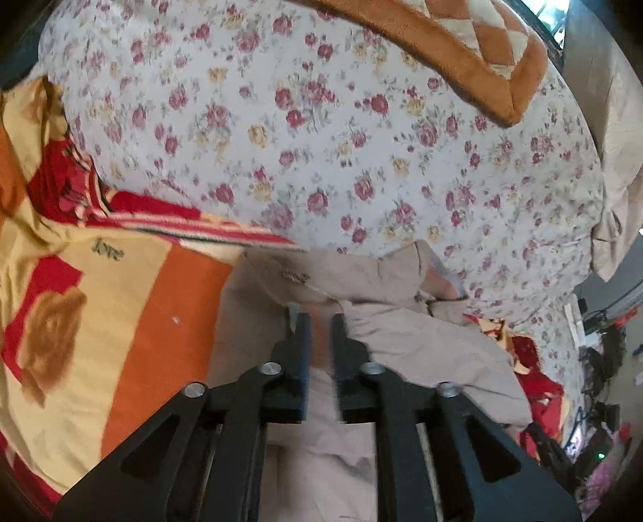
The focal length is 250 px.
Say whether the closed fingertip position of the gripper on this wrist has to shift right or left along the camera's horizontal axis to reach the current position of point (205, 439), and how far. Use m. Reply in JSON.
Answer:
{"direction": "left", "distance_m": 0.033}

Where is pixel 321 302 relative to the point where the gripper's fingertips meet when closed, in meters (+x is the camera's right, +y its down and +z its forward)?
(0.003, 0.009, 0.143)

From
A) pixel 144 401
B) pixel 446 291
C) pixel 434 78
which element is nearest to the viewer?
pixel 144 401

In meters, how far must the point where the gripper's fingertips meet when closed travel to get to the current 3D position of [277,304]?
0.12

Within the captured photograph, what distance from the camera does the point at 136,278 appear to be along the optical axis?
0.692 feet

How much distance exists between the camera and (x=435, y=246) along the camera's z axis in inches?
13.16

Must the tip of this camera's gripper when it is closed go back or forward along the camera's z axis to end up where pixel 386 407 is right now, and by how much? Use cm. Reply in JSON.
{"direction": "back", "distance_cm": 7.4}

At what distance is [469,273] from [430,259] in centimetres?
10.7

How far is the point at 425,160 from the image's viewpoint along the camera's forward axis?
28.8 cm

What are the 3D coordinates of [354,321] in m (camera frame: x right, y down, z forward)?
(0.033, 0.056, 0.230)

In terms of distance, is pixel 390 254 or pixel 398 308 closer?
pixel 398 308

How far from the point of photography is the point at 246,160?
262mm

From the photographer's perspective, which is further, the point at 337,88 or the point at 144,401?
the point at 337,88

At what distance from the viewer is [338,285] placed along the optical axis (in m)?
0.30

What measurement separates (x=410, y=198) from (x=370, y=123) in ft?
0.36

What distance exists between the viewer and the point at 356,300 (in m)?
0.30

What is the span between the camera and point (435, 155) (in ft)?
0.94

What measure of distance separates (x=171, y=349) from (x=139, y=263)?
105 mm

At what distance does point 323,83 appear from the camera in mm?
238

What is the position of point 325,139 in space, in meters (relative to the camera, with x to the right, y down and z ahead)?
(0.007, -0.145, 0.265)

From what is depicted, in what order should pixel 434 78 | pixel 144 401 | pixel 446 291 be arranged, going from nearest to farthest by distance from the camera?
pixel 144 401 → pixel 434 78 → pixel 446 291

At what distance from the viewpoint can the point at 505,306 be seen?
42.3cm

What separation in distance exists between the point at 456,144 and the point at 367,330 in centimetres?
28.0

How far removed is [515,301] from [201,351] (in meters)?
0.59

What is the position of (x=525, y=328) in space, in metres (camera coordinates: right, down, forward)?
(0.534, 0.169, 0.458)

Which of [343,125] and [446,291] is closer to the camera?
[343,125]

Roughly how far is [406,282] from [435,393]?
274mm
